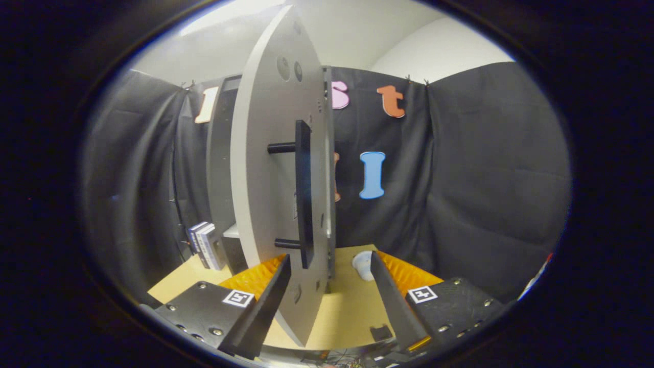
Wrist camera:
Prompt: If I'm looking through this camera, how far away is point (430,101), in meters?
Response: Around 0.846m.

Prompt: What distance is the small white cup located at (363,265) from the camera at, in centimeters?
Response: Maybe 68.6cm.

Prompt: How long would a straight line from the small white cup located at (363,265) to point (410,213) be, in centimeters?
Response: Looks like 55.4cm.

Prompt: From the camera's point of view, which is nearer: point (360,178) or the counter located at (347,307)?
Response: The nearer one is the counter located at (347,307).

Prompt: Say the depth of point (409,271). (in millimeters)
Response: Point (409,271) sits about 105mm away.

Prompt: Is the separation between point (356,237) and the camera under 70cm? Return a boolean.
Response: false

